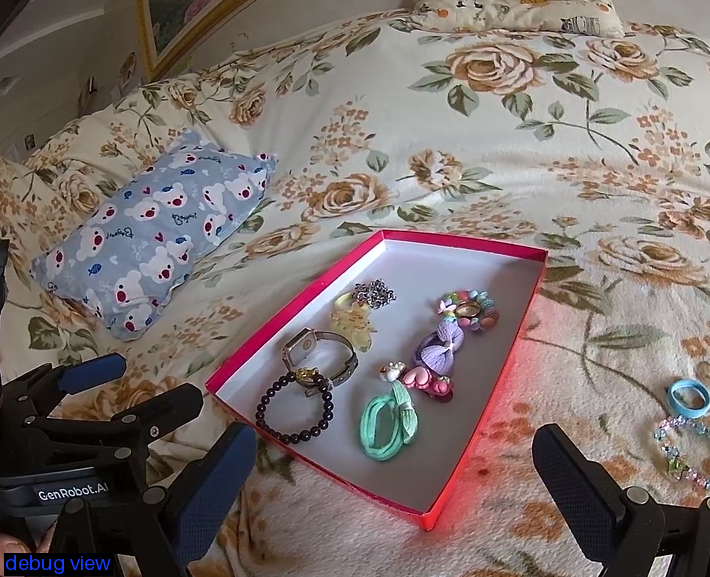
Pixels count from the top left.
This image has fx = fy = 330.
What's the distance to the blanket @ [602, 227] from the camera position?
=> About 351 mm.
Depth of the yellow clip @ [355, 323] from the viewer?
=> About 282 mm.
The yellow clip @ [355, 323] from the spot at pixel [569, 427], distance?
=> About 187 mm.
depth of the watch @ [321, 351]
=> About 297 mm.
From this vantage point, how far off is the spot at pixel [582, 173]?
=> About 454 mm.
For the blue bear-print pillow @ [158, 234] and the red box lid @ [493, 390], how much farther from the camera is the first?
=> About 380 mm.
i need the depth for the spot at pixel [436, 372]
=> About 233 mm.
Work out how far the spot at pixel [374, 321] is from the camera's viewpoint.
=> About 313 mm.
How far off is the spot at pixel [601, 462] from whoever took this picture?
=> About 130 mm.
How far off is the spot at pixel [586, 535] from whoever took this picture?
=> About 50 mm.
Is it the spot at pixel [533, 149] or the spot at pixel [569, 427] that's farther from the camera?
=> The spot at pixel [533, 149].
